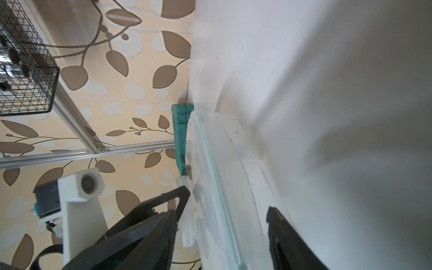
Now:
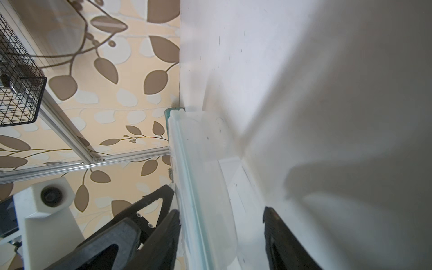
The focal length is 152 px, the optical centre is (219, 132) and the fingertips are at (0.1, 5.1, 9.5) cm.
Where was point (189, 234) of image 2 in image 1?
[218, 230]
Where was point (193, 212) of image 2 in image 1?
[222, 209]
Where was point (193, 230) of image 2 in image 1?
[222, 226]
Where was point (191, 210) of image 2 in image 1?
[220, 208]
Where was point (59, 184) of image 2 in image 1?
[93, 174]
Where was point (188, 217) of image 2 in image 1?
[216, 215]
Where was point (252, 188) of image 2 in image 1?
[269, 188]
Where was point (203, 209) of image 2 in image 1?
[231, 207]
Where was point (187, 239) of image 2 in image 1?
[215, 235]
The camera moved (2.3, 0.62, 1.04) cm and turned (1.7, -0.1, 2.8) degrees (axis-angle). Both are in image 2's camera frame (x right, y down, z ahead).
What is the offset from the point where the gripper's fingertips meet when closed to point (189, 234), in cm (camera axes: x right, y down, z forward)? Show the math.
Match in image 1: (218, 230)
Lens distortion: small
Without the rotation = (218, 230) rotated by (-1.7, 0.1, -2.8) degrees = (223, 236)
Disparity in x = 223 - 189 = 34 px
Pixels from centre = 223 - 219 = 4 px
Depth = (focal length * move right - pixels from centre * move ahead) / disparity = (152 * 2.3 - 4 * 1.04) / 34 = (349.6 - 4.16) / 34 = 345.44 / 34 = 10.2 cm
Right of the camera ~ -2.0 cm
Down from the camera ~ 6.4 cm
From the fingertips = (right, down, depth) - fingertips = (-2.0, 6.4, 10.2) - (0.1, 5.1, 9.5) = (-2.1, 1.3, 0.7) cm
If I closed now, would that point be between the fingertips? maybe
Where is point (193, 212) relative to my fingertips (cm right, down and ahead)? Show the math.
Match in image 1: (222, 209)
Lens distortion: small
Without the rotation = (222, 209) rotated by (-1.7, 0.1, -2.8) degrees = (226, 215)
Disparity in x = 226 - 193 = 33 px
Pixels from centre = 226 - 219 = 7 px
Depth = (focal length * move right - pixels from centre * move ahead) / disparity = (152 * 2.3 - 7 * 1.04) / 33 = (349.6 - 7.28) / 33 = 342.32 / 33 = 10.4 cm
Right of the camera ~ -1.8 cm
Down from the camera ~ 5.1 cm
From the fingertips = (right, down, depth) - fingertips = (-1.8, 5.1, 10.4) - (0.1, 5.1, 9.5) = (-1.9, 0.0, 0.9) cm
If I closed now, would that point be between the fingertips? maybe
